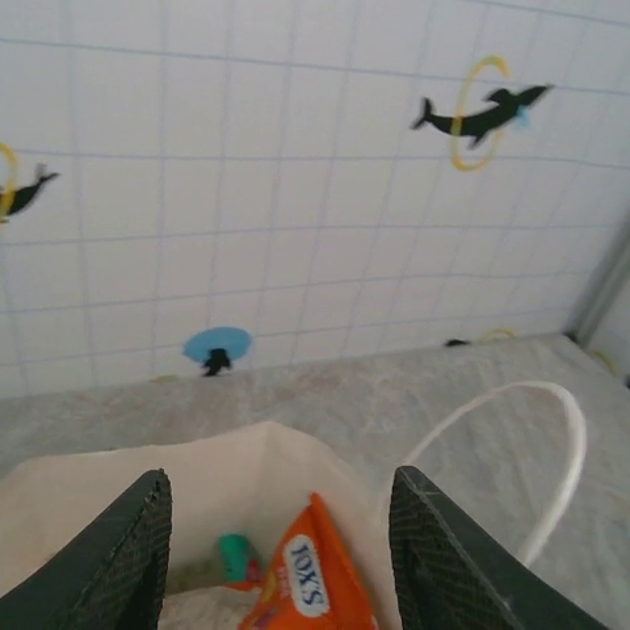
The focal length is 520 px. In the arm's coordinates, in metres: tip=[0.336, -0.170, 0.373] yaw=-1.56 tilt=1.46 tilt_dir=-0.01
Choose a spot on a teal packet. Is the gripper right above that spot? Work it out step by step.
Teal packet: pixel (236, 555)
Going straight down, the gripper lands: below the image
Gap right in the image ≈ 0.003 m
Gap up in the image ≈ 0.112 m
Image right, in the arm's axes = (cos(yaw), sin(yaw)) = (cos(-1.56), sin(-1.56)) = (0.011, -1.000)
Image up, in the arm's axes = (-sin(yaw), cos(yaw)) = (1.000, 0.011)
Move = gap right × image right + gap up × image up = 0.003 × (0.011, -1.000) + 0.112 × (1.000, 0.011) = (0.112, -0.002) m
Target = tip + move = (0.336, -0.170) + (0.112, -0.002) = (0.448, -0.172) m
Distance to move = √(0.112² + (-0.002)²) = 0.112 m
Lined up (within 0.02 m)? 0.112 ≥ 0.02, so no
